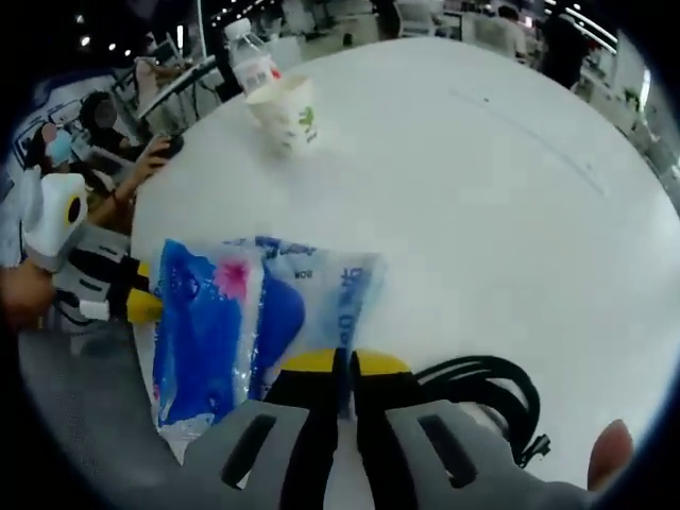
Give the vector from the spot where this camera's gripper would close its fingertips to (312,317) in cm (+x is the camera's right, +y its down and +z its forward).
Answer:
(-3.2, -1.1, 1.7)

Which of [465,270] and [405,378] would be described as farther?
[465,270]

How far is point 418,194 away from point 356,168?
66 millimetres

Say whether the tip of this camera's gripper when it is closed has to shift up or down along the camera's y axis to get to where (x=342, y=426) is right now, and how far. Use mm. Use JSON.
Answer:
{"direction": "down", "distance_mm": 55}

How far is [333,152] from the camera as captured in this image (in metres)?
0.23

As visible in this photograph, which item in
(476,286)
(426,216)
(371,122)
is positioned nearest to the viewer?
(476,286)

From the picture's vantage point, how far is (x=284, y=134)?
0.21 meters

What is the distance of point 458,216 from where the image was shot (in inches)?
6.41

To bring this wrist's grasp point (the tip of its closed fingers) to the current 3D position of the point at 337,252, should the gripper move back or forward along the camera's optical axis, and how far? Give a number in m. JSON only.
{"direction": "forward", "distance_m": 0.039}

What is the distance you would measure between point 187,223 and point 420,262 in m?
0.26

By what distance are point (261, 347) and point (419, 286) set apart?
11.3 centimetres

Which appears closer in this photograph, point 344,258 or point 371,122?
point 344,258

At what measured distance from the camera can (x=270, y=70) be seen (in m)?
0.21

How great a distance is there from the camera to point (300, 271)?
16.0 centimetres

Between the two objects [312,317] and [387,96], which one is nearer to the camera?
[312,317]

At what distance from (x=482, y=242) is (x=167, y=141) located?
570mm

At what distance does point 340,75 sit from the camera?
0.36 meters

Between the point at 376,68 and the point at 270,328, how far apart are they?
506mm

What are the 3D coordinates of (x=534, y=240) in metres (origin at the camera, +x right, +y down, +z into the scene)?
(0.158, -0.009, 0.138)

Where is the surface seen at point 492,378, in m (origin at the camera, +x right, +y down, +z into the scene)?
(0.095, 0.082, 0.104)

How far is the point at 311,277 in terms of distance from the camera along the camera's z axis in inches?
6.18

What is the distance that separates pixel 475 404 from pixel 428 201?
0.515 feet

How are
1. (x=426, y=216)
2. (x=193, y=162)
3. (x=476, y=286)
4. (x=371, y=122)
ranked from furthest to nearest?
1. (x=193, y=162)
2. (x=371, y=122)
3. (x=426, y=216)
4. (x=476, y=286)

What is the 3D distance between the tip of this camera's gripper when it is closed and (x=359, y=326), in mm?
14

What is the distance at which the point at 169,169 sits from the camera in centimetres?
33.1

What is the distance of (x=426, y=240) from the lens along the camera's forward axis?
0.16 metres

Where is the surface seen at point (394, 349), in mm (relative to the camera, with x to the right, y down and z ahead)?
(31, 61, 129)
